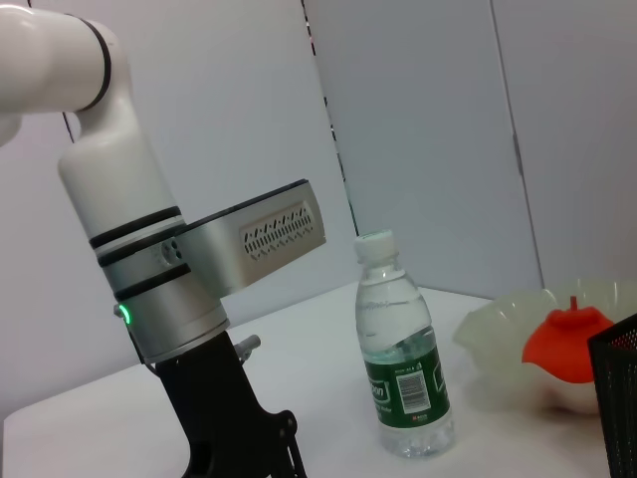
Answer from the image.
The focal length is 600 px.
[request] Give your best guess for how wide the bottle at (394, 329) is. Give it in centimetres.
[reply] 5.8
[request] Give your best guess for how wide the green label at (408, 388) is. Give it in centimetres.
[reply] 5.7
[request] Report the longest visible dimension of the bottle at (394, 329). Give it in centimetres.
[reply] 17.8
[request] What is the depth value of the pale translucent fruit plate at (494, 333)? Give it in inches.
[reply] 23.2
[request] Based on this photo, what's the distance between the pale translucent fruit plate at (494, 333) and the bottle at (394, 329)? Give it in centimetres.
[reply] 17.4
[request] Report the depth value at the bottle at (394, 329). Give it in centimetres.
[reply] 46.0
